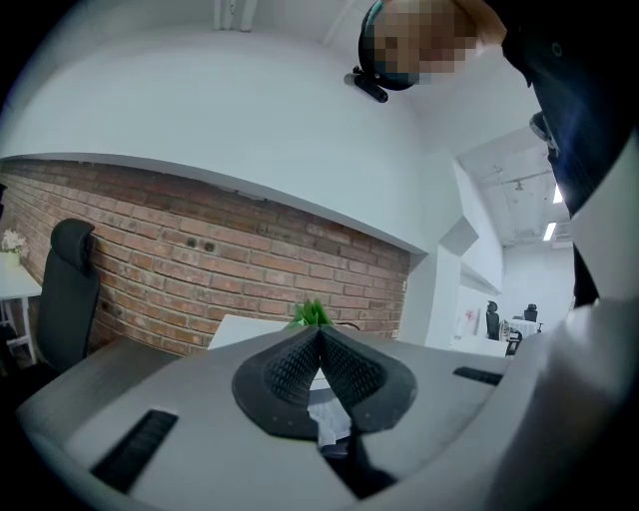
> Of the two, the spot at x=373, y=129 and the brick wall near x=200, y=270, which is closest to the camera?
the brick wall near x=200, y=270
